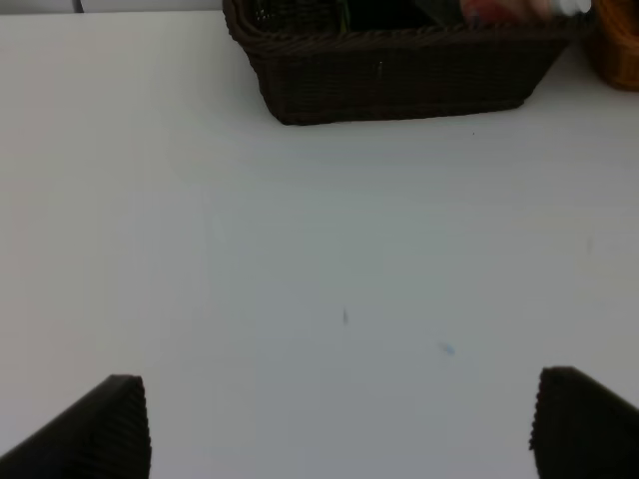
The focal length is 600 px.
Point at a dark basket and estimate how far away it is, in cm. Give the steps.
Location: (399, 75)
Edges: (250, 62), (554, 62)
Span in the image = 554 − 250 = 304 px
Real span ≈ 25.0 cm
Distance = focal length × real span / span in the image = 600 × 25.0 / 304 = 49.3 cm
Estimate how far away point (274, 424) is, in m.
0.383
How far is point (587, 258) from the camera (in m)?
0.474
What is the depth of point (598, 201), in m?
0.510
